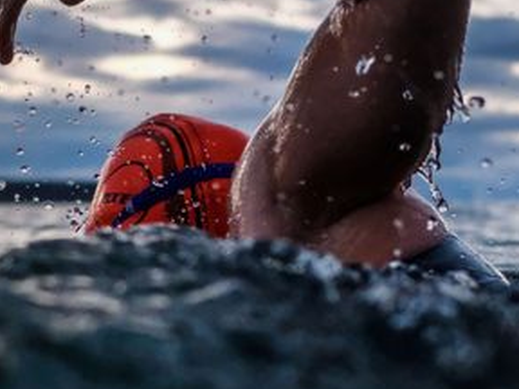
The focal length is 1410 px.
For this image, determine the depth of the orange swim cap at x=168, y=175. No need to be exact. 139 cm
